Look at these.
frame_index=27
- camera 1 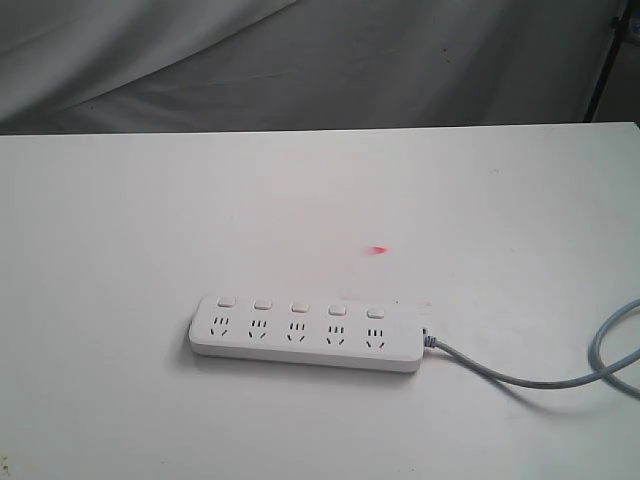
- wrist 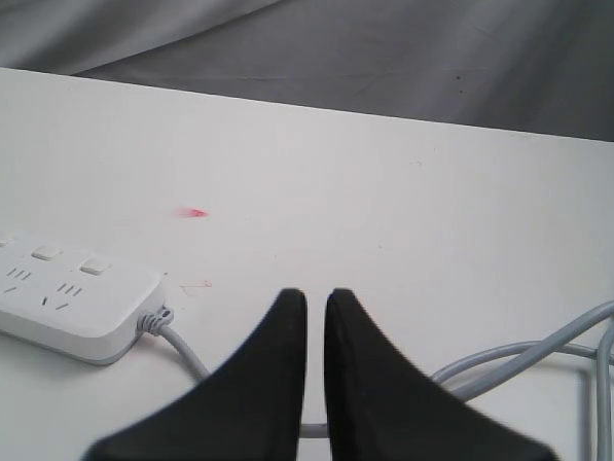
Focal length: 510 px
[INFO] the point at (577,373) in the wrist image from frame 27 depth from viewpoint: 341 millimeters
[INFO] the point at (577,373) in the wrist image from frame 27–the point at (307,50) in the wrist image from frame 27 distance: 942 millimeters
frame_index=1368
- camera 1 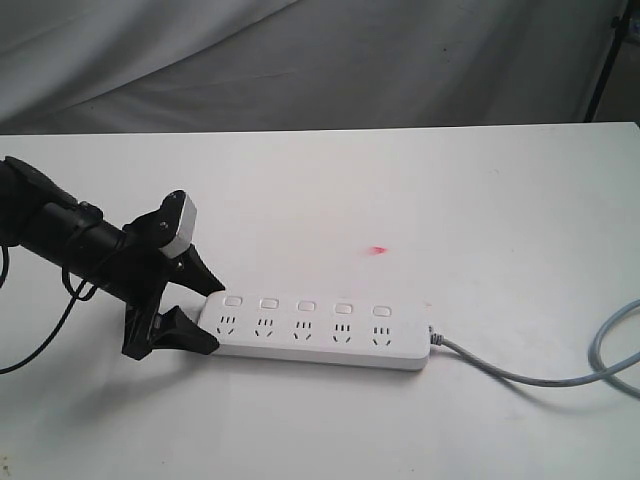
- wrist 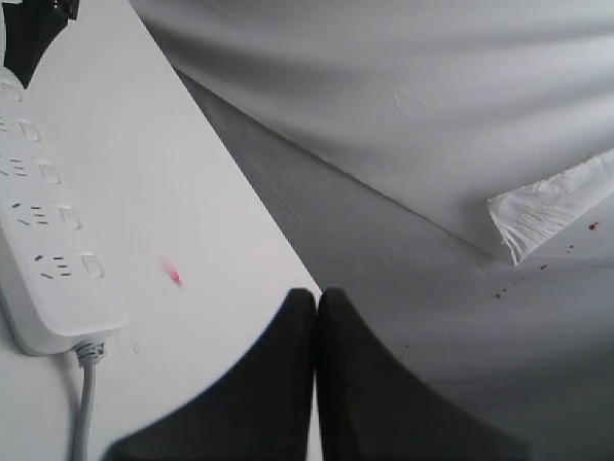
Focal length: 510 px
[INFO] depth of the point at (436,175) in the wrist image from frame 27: 554 millimeters
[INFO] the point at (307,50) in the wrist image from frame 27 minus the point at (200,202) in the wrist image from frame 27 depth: 632 millimeters
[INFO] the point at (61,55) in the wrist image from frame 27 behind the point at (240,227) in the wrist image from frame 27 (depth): 758 millimeters
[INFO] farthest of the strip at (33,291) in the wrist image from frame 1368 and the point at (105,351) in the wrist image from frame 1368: the point at (105,351) in the wrist image from frame 1368
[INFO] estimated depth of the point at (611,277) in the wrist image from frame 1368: 1034 millimeters
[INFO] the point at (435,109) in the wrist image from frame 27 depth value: 1147 millimeters
